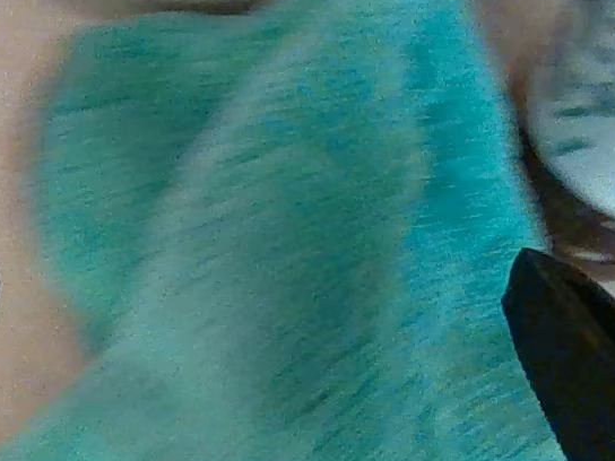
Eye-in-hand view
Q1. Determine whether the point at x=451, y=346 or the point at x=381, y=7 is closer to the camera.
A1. The point at x=381, y=7.

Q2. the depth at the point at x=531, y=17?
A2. Roughly 259 mm.

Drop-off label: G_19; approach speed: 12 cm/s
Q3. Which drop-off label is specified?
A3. G_19

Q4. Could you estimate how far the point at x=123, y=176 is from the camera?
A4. Roughly 178 mm.

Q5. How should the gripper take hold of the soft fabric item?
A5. Pinch a raised fold gently.

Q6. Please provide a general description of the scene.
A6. A blurry close-up shows a crumpled teal cloth filling most of the view, resting over a pale, beige-pink background. A rounded, pale object with dark markings is partly visible at the upper right, and a dark gripper finger extends in from the lower right.

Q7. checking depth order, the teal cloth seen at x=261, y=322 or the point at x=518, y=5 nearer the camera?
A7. The teal cloth seen at x=261, y=322.

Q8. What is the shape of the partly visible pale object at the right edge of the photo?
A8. Its visible edge is curved and appears rounded.

